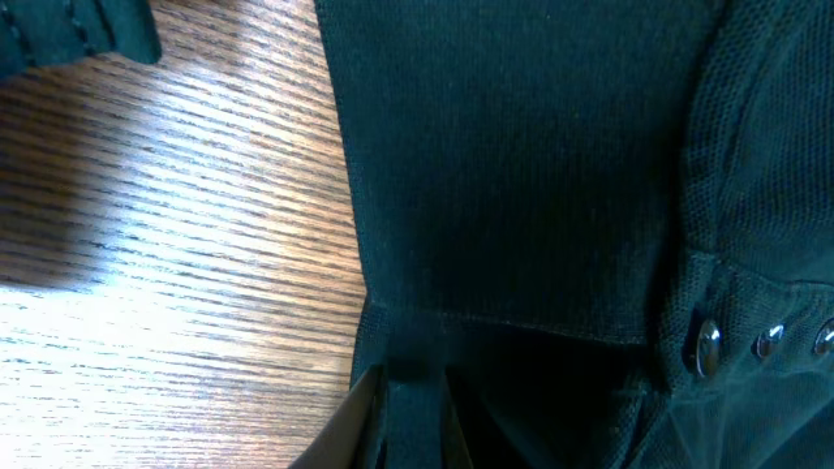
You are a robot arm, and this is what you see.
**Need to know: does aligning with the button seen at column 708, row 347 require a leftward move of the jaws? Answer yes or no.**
no

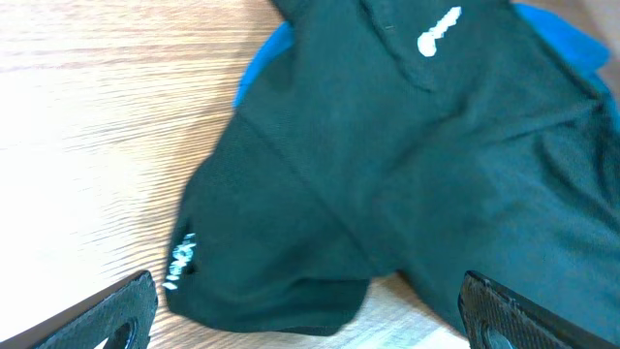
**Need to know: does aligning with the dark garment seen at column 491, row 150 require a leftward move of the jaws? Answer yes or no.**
no

